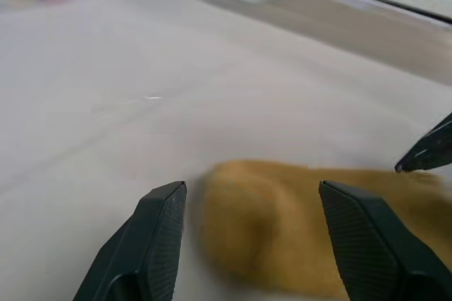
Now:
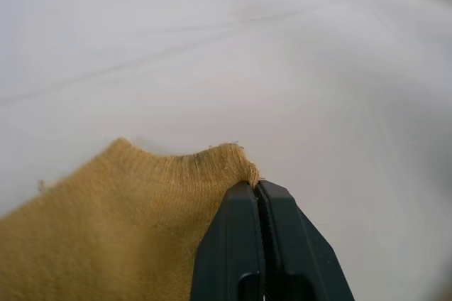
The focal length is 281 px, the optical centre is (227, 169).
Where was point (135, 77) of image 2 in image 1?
[32, 179]
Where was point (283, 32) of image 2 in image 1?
[202, 88]
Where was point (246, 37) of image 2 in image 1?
[164, 100]
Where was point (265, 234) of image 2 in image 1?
on the gripper
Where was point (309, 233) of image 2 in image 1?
on the gripper
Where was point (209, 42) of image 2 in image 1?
[123, 112]
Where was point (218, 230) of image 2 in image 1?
on the gripper
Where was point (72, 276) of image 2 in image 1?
out of view
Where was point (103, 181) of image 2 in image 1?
out of view
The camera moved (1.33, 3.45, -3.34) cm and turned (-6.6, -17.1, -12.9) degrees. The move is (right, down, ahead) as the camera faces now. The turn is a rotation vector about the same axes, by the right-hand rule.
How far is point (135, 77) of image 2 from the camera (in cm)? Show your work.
Same point in image 1: (32, 179)
Lens distortion: small
Without the rotation = (32, 179) rotated by (6.6, 17.1, 12.9) degrees = (141, 118)
Disparity in y = 118 − 77 = 41 px
Pixels from centre = 118 − 169 = -51 px
Depth = (focal length × move down − pixels from centre × move ahead) ÷ disparity = (281 × 3.45 − (-51) × (-3.34)) ÷ 41 = (969.45 − 170.34) ÷ 41 = 799.11 ÷ 41 = 19.5 cm
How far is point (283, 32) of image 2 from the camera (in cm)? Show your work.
Same point in image 1: (202, 88)
Lens distortion: small
Without the rotation = (202, 88) rotated by (6.6, 17.1, 12.9) degrees = (311, 55)
Disparity in x = 311 − 283 = 28 px
Pixels from centre = 311 − 227 = 84 px
Depth = (focal length × move right − pixels from centre × move ahead) ÷ disparity = (281 × 1.33 − 84 × (-3.34)) ÷ 28 = (373.73 − (-280.56)) ÷ 28 = 654.29 ÷ 28 = 23.4 cm
